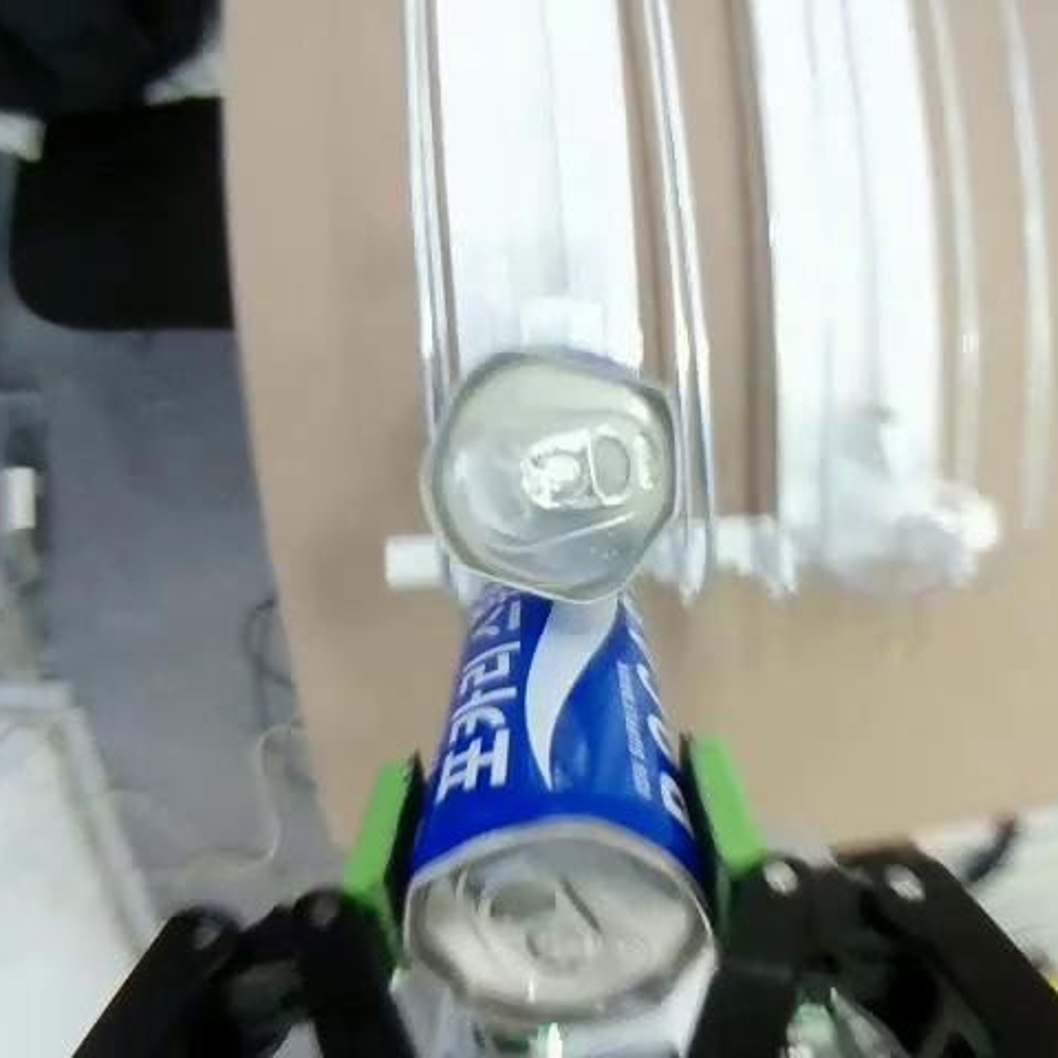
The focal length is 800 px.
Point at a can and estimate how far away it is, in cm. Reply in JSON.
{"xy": [556, 909], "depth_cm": 11.6}
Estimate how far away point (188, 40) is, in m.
0.580
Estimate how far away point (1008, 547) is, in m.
0.304
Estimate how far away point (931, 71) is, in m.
0.244
